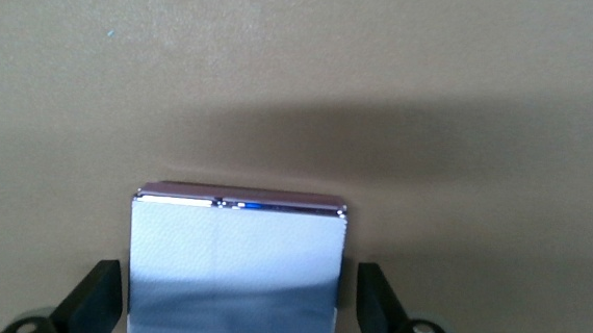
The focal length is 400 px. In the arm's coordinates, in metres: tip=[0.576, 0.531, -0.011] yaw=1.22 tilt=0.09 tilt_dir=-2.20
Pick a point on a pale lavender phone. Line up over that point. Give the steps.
Pale lavender phone: pixel (236, 276)
Going straight down, the gripper lands at: (243, 273)
Gap right in the image ≈ 0.002 m
Gap up in the image ≈ 0.012 m
Image right, in the arm's axes = (cos(yaw), sin(yaw)) = (cos(1.22), sin(1.22)) = (0.344, 0.939)
Image up, in the arm's axes = (-sin(yaw), cos(yaw)) = (-0.939, 0.344)
Move = gap right · image right + gap up · image up = 0.002 · (0.344, 0.939) + 0.012 · (-0.939, 0.344) = (-0.011, 0.006) m
Target = tip + move = (0.576, 0.531) + (-0.011, 0.006) = (0.565, 0.537) m
Distance to move = √((-0.011)² + 0.006²) = 0.013 m
Lined up before moving (within 0.02 m)? 0.013 < 0.02, so yes
